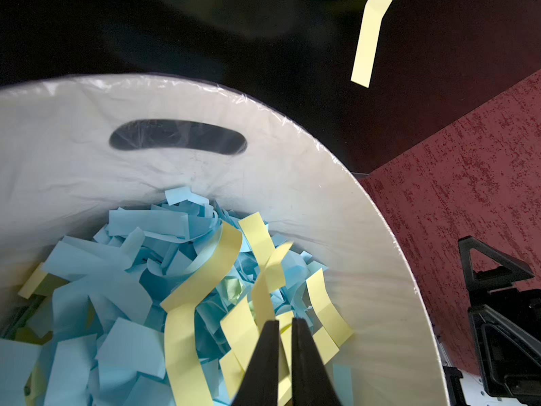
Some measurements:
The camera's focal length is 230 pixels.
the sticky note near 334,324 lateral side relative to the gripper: right
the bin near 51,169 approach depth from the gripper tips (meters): 0.044
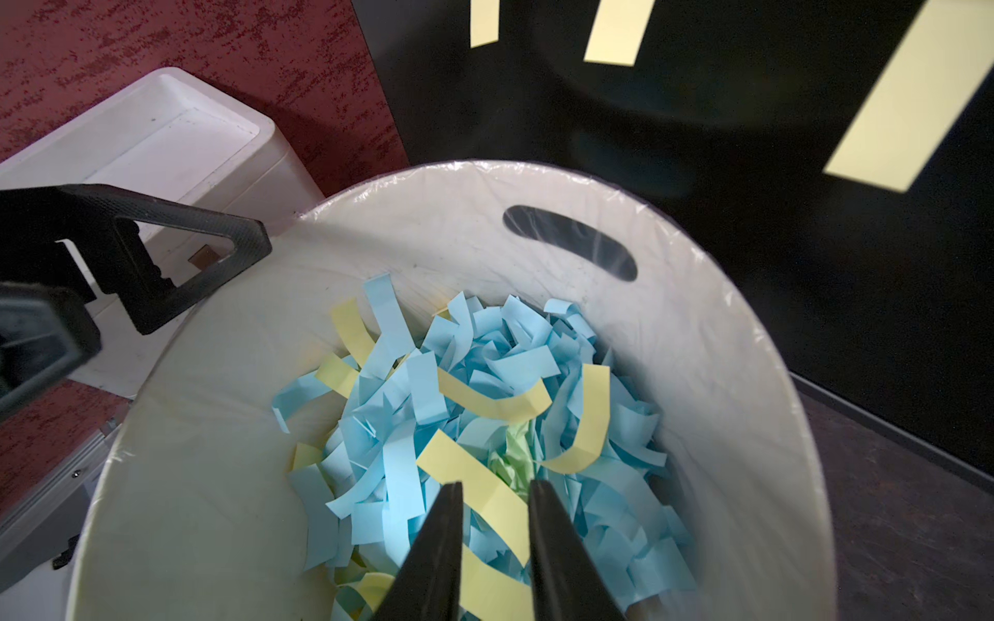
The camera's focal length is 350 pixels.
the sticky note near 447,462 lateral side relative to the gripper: left
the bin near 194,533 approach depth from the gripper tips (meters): 0.037
